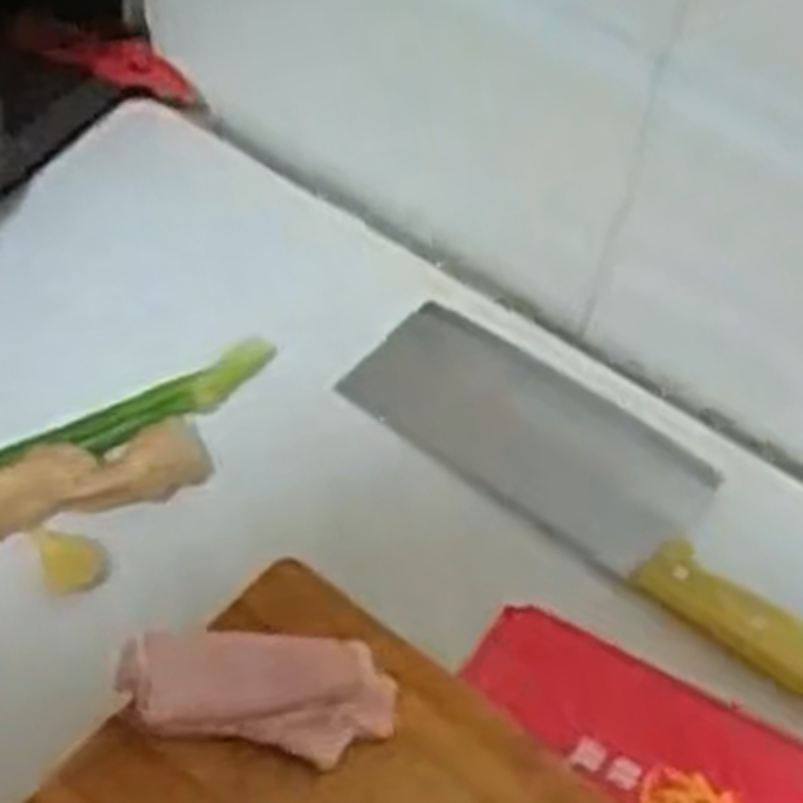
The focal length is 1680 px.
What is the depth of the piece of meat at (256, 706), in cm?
70.3
